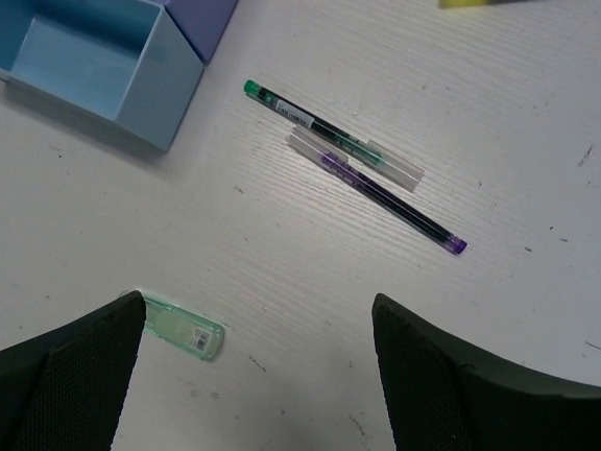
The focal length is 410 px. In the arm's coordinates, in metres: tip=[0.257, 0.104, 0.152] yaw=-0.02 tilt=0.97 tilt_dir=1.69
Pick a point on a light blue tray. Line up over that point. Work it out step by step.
Light blue tray: at (115, 57)
Where the gripper would land: (303, 294)
Offset right in the image: about -0.150 m
Offset up in the image: about 0.182 m
Image right, in the arm's axes = (cos(yaw), sin(yaw)) = (cos(-0.02), sin(-0.02)) = (1.000, -0.020)
Image up, in the arm's axes = (-sin(yaw), cos(yaw)) = (0.020, 1.000)
Move = offset right * image right + offset up * image up = -0.150 * (1.000, -0.020) + 0.182 * (0.020, 1.000) = (-0.146, 0.185) m
Target = tip + move = (0.257, 0.104) + (-0.146, 0.185) = (0.111, 0.289) m
Distance to move = sqrt((-0.146)^2 + 0.185^2) = 0.236 m
Lined up to begin with (within 0.02 m)? 0.236 >= 0.02, so no
